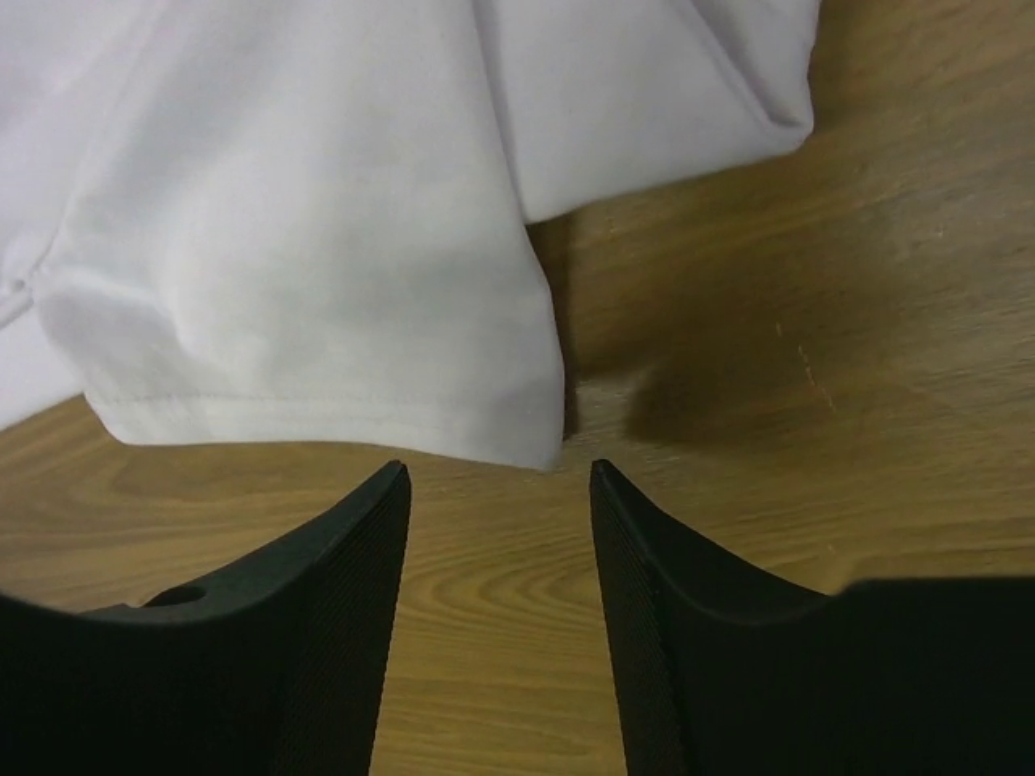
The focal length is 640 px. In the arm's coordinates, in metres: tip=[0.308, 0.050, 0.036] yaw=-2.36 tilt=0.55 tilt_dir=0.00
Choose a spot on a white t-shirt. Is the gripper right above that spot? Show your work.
White t-shirt: at (267, 201)
Going straight down, the gripper lands at: (532, 429)
Gap right in the image ≈ -0.072 m
Gap up in the image ≈ 0.054 m
Image right, in the arm's axes = (cos(yaw), sin(yaw)) = (cos(-2.36), sin(-2.36)) = (-0.710, -0.704)
Image up, in the arm's axes = (-sin(yaw), cos(yaw)) = (0.704, -0.710)
Move = gap right * image right + gap up * image up = -0.072 * (-0.710, -0.704) + 0.054 * (0.704, -0.710) = (0.089, 0.012) m
New position = tip + move = (0.308, 0.050) + (0.089, 0.012) = (0.397, 0.062) m
Length of the move = sqrt(0.089^2 + 0.012^2) = 0.090 m
Lined up (within 0.02 m)? 0.090 >= 0.02, so no
